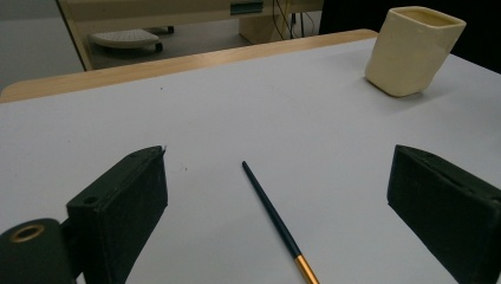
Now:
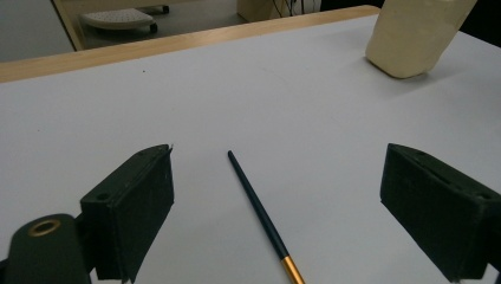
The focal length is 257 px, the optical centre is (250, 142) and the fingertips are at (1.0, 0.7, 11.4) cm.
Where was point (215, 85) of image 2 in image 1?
[227, 102]
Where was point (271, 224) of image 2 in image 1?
[284, 227]
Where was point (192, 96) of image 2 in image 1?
[205, 112]
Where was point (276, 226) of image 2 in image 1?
[288, 228]
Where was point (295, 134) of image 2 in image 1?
[303, 147]
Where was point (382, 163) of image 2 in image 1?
[389, 166]
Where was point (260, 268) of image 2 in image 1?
[275, 266]
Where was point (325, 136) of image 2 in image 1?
[331, 149]
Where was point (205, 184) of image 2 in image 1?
[221, 191]
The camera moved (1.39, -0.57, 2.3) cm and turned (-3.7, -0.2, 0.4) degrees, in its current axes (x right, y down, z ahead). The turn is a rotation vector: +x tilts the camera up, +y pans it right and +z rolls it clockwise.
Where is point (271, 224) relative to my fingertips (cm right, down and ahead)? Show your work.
In image 1: (284, 227)
Lens distortion: small
Without the rotation = (284, 227) rotated by (3.7, 0.2, -0.4) degrees = (285, 209)
Shift in y = 209 - 224 = -15 px
Pixels from centre = 209 - 142 = 67 px
Depth = (focal length × move down - pixels from centre × move ahead) / shift = (257 × (-0.57) - 67 × 2.3) / (-15) = (-146.49 - 154.1) / (-15) = -300.59 / (-15) = 20.0 cm
Right of the camera = (x - centre x) × depth / focal length = (271 - 250) × 20.0 / 257 = 1.6 cm
Down from the camera = (y - centre y) × depth / focal length = (224 - 142) × 20.0 / 257 = 6.4 cm
Offset = (right, down, depth) - fingertips = (1.6, 6.4, 20.0) - (1.0, 0.7, 11.4) = (0.6, 5.7, 8.6) cm
Would closing now pinch that exact spot? no
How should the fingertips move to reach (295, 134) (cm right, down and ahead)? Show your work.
In image 1: (303, 147)
Lens distortion: small
Without the rotation = (303, 147) rotated by (3.7, 0.2, -0.4) degrees = (304, 130)
Shift in x = 304 - 295 = 9 px, too small to triangulate
Estimated depth ≈ 27.7 cm
Right of the camera = (x - centre x) × depth / focal length = (295 - 250) × 27.7 / 257 = 4.9 cm
Down from the camera = (y - centre y) × depth / focal length = (134 - 142) × 27.7 / 257 = -0.9 cm
Offset = (right, down, depth) - fingertips = (4.9, -0.9, 27.7) - (1.0, 0.7, 11.4) = (3.9, -1.6, 16.3) cm
Would closing now pinch that exact spot? no
